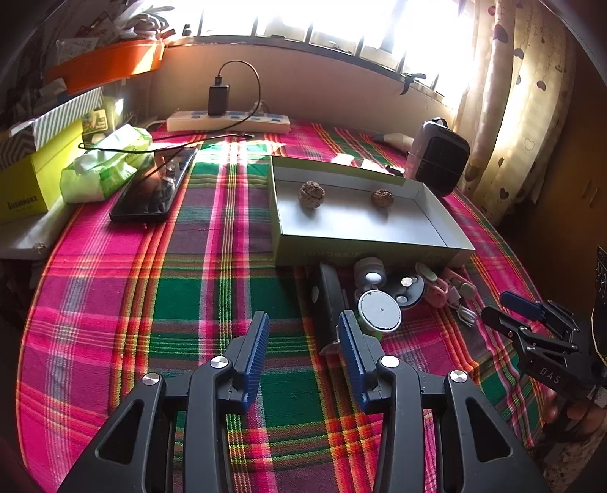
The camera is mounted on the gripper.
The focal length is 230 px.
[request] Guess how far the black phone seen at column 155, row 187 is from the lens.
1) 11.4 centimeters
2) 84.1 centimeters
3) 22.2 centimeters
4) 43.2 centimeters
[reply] 3
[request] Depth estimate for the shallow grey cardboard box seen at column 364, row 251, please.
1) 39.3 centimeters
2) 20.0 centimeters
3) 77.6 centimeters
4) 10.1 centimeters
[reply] 2
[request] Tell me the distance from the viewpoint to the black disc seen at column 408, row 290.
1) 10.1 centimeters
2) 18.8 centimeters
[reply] 2
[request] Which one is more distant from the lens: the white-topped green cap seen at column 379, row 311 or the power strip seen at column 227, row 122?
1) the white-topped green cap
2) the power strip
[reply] 2
